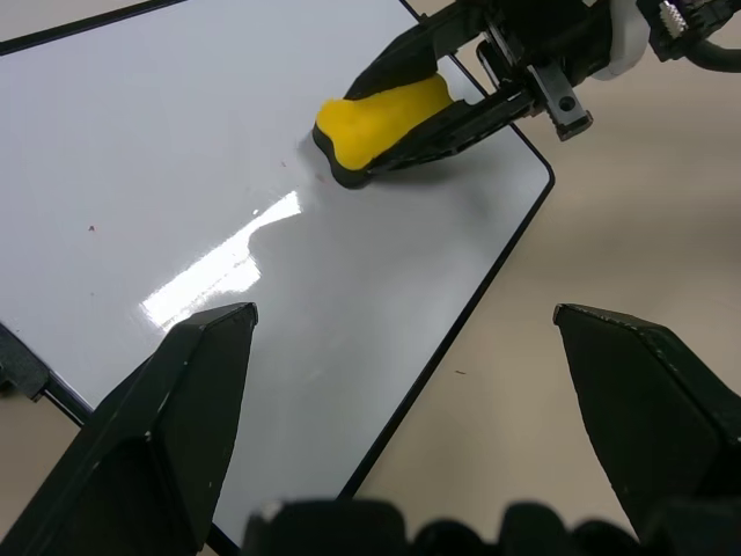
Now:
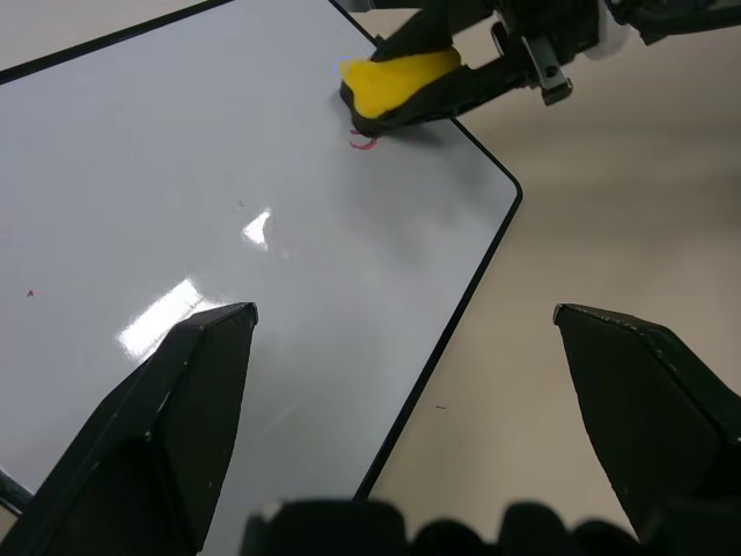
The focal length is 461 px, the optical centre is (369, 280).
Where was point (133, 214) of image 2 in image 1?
[159, 137]
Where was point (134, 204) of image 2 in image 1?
[161, 128]
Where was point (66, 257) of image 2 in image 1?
[94, 167]
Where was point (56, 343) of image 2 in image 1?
[79, 242]
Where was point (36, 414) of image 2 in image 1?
[57, 300]
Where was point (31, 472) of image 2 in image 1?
[49, 349]
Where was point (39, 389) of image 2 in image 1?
[61, 280]
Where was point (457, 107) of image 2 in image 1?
moved
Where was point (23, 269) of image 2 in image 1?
[55, 173]
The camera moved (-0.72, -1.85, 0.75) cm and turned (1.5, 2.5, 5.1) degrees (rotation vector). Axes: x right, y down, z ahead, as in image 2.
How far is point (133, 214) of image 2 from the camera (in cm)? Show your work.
Match in image 1: (159, 137)
Lens distortion: small
Without the rotation = (159, 137) rotated by (-1.5, -2.5, -5.1) degrees = (124, 168)
Parallax in y = 168 - 214 = -46 px
Pixels from centre = 168 - 280 = -112 px
Depth = (focal length * move down - pixels from centre * move ahead) / parallax = (461 * (-1.85) - (-112) * 0.75) / (-46) = (-852.85 - (-84)) / (-46) = -768.85 / (-46) = 16.7 cm
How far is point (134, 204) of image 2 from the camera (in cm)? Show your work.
Match in image 1: (161, 128)
Lens distortion: small
Without the rotation = (161, 128) rotated by (-1.5, -2.5, -5.1) degrees = (126, 158)
Parallax in y = 158 - 204 = -46 px
Pixels from centre = 158 - 280 = -122 px
Depth = (focal length * move down - pixels from centre * move ahead) / parallax = (461 * (-1.85) - (-122) * 0.75) / (-46) = (-852.85 - (-91.5)) / (-46) = -761.35 / (-46) = 16.6 cm
